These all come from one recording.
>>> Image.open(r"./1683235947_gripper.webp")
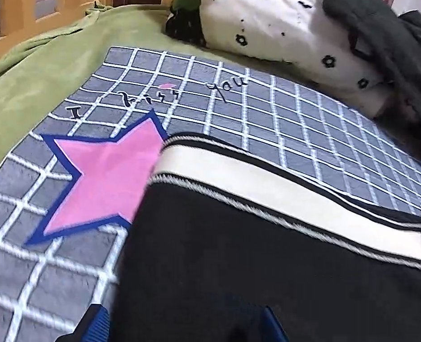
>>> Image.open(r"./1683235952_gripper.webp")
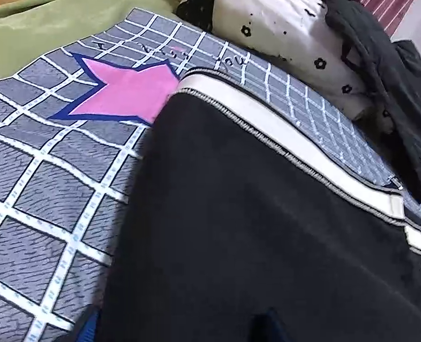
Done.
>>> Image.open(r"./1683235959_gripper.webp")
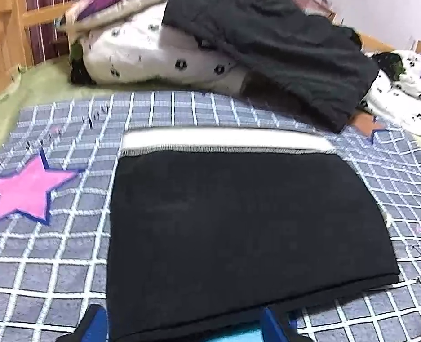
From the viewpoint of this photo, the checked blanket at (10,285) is 8.3 in away.
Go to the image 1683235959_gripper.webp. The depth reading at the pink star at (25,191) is 13.0 in.
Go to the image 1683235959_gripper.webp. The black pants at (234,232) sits 10.0 in from the camera.
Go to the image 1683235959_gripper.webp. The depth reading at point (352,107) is 22.7 in.
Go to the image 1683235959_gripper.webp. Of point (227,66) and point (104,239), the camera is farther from point (227,66).
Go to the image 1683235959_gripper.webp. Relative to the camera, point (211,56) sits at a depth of 24.2 in.
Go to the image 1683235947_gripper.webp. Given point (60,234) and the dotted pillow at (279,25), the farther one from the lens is the dotted pillow at (279,25).
